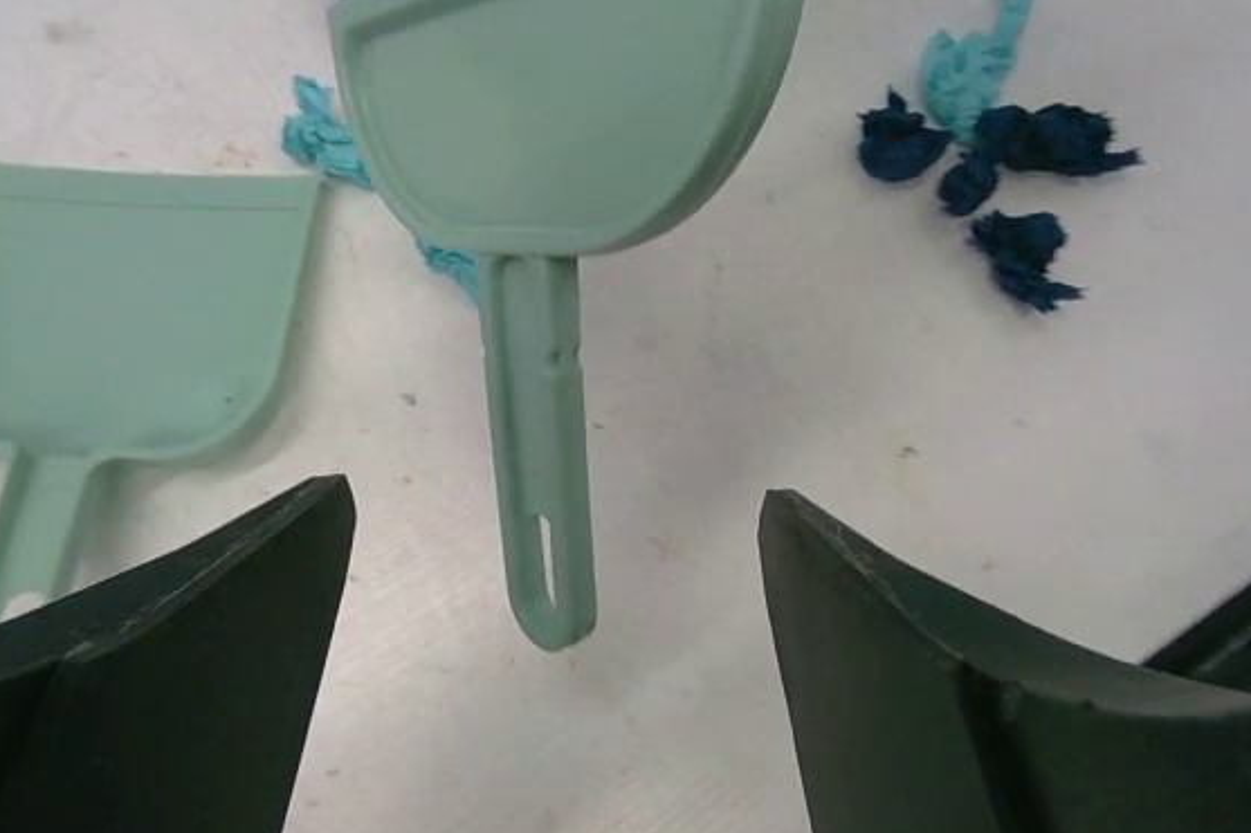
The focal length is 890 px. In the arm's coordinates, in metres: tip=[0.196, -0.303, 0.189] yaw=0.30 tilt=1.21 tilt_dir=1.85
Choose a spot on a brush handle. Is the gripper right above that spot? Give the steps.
Brush handle: pixel (542, 506)
Spot straight below the gripper: (548, 533)
Error right in the picture ≈ -0.001 m
Error up in the picture ≈ 0.006 m
Picture right, in the arm's axes = (cos(yaw), sin(yaw)) = (cos(0.30), sin(0.30)) = (0.955, 0.296)
Picture up, in the arm's axes = (-sin(yaw), cos(yaw)) = (-0.296, 0.955)
Move = error right * picture right + error up * picture up = -0.001 * (0.955, 0.296) + 0.006 * (-0.296, 0.955) = (-0.003, 0.005) m
Target = tip + move = (0.196, -0.303) + (-0.003, 0.005) = (0.193, -0.298) m
Distance to move = sqrt((-0.003)^2 + 0.005^2) = 0.006 m
Lined up (within 0.02 m)? 0.006 < 0.02, so yes
